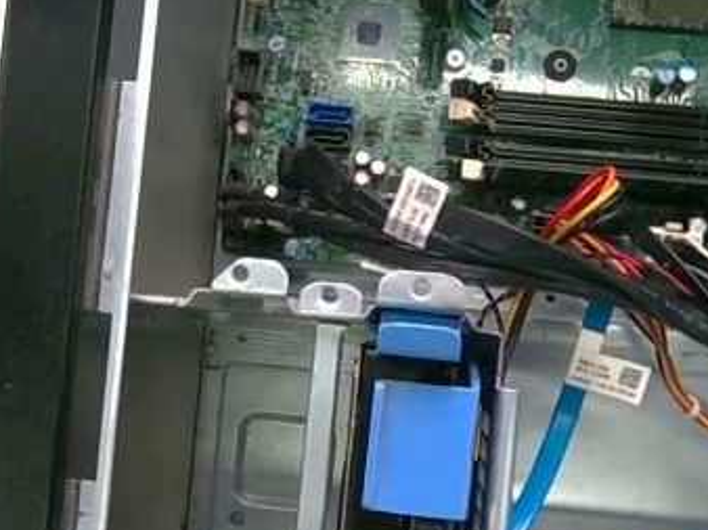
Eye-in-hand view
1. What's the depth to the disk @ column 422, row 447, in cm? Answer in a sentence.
Measured from the camera, the disk @ column 422, row 447 is 16.3 cm away.
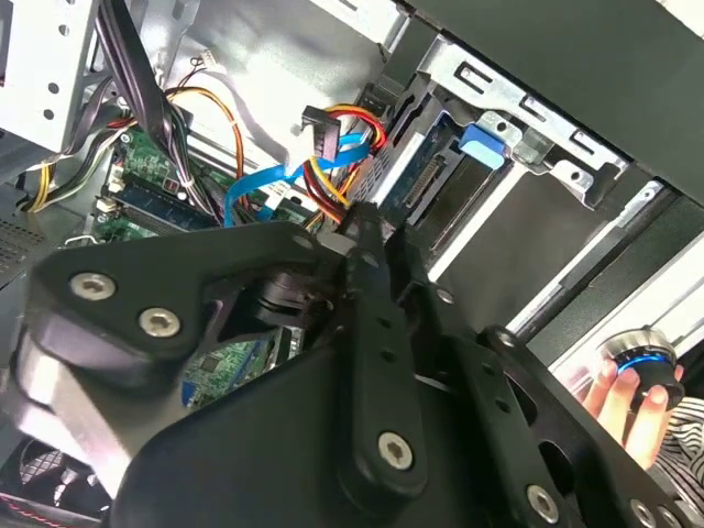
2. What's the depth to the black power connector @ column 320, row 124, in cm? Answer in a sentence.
Measured from the camera, the black power connector @ column 320, row 124 is 16.7 cm away.
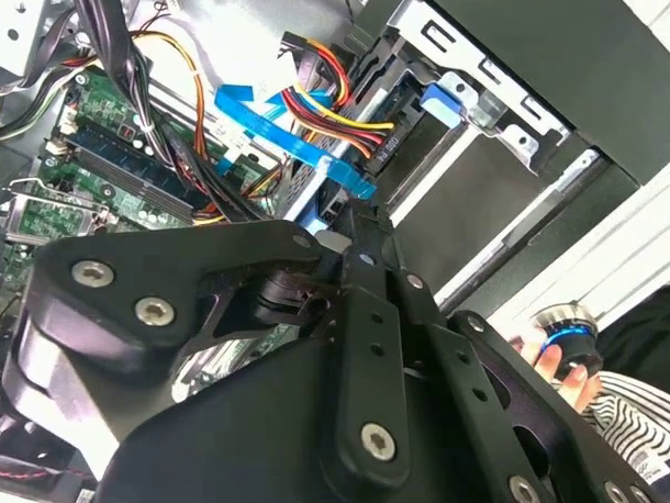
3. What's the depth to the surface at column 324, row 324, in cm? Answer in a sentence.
Measured from the camera, the surface at column 324, row 324 is 9.5 cm away.
